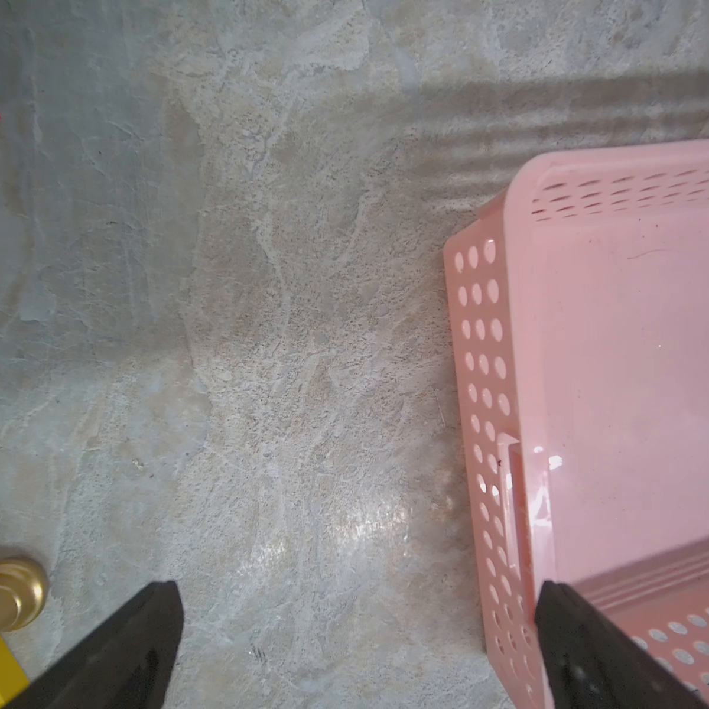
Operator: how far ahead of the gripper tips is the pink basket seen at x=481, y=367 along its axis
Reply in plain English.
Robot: In the pointing direction, the distance still to close between the jaws and the pink basket seen at x=481, y=367 is 4.0 inches.
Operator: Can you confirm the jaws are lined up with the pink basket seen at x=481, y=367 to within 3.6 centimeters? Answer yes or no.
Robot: No.
